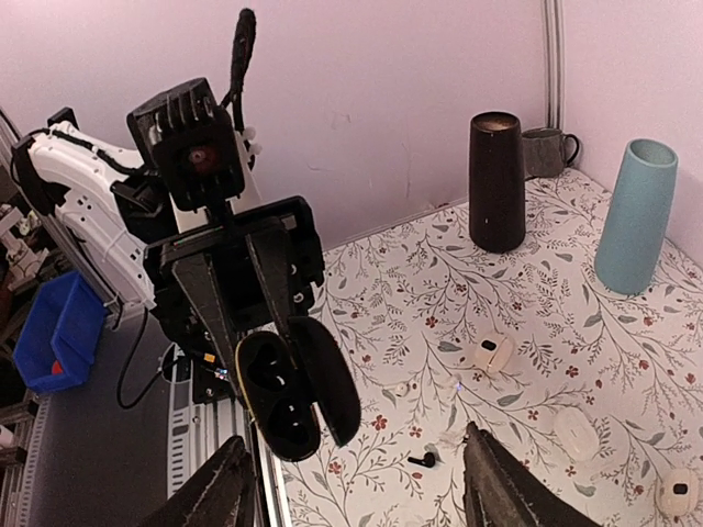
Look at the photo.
What depth would a depth sensor at the camera report for pixel (x=245, y=475)?
Pixel (x=245, y=475) sits about 87mm away.
Estimate depth: pixel (x=147, y=138).
I'd say 127mm.
So how far away from us is pixel (x=196, y=75) in this picture?
Looks like 505mm.
depth check: pixel (x=352, y=260) vs pixel (x=298, y=14), which is farther
That's pixel (x=352, y=260).
Is pixel (x=621, y=453) nearer than 140mm to the camera or not?
No.
Depth estimate for pixel (x=223, y=91), please.
It's roughly 532mm from the lens.
I'm wondering how far pixel (x=147, y=138) is from pixel (x=352, y=260).
That's roughly 534mm.
